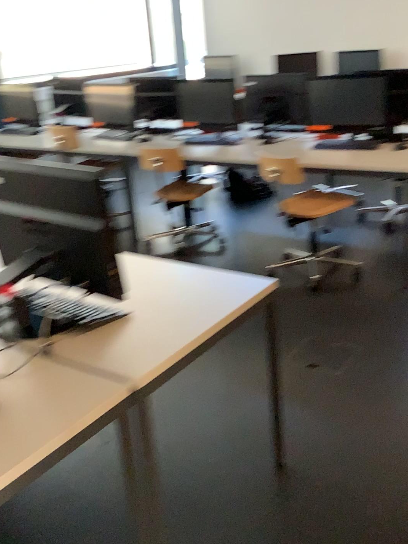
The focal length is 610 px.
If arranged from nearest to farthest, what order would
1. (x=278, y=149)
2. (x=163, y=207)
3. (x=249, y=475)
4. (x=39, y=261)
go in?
(x=39, y=261) < (x=249, y=475) < (x=278, y=149) < (x=163, y=207)

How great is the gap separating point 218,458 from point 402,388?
908 millimetres

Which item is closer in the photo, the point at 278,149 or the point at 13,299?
the point at 13,299

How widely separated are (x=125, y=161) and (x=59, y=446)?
128 inches

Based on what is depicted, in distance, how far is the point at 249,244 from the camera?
462 cm

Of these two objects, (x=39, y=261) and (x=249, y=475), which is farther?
(x=249, y=475)

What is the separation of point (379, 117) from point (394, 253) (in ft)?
3.02

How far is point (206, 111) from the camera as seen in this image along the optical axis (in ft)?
14.9

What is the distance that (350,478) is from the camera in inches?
87.6

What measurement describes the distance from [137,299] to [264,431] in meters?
0.88

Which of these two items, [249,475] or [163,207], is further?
[163,207]

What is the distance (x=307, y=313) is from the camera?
3530mm

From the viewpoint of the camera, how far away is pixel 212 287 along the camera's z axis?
2090mm

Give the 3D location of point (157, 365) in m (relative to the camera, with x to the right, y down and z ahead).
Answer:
(-0.12, 0.24, 1.63)

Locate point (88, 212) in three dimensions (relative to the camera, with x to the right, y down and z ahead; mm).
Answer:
(-303, -156, 1618)

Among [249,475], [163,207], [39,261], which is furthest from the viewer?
[163,207]

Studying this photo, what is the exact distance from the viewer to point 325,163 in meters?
3.59

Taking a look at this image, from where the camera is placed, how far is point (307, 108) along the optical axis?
4155 mm

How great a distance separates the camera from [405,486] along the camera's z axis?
216 centimetres

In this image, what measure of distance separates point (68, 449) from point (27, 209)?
0.67 metres

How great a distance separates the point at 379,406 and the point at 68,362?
149 centimetres

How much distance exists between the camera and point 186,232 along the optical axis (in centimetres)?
474

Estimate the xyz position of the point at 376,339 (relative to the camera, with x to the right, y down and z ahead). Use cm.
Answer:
(89, 35, 316)
